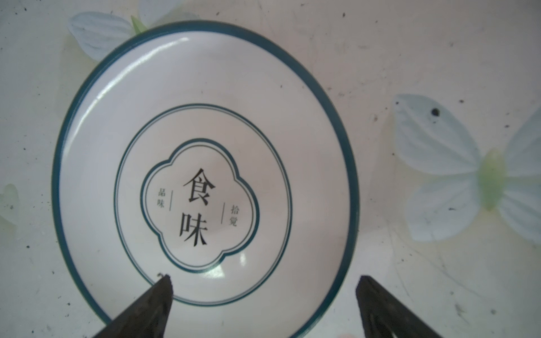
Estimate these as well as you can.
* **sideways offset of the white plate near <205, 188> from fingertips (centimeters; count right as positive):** -4
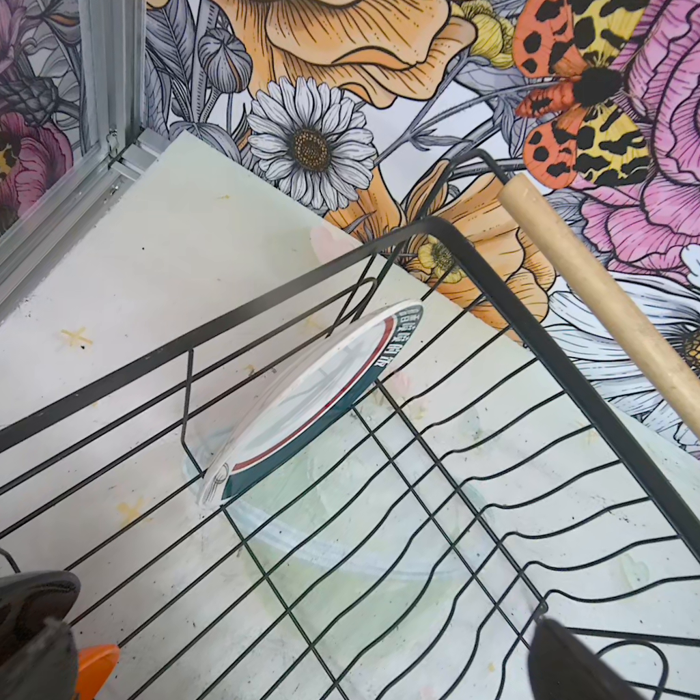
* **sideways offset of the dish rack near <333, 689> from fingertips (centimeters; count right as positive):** +2
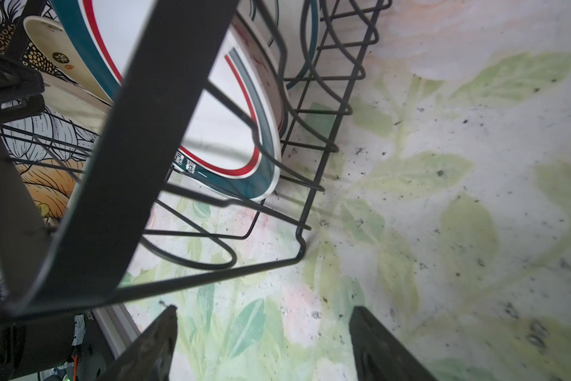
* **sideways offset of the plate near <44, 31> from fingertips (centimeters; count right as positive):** -22
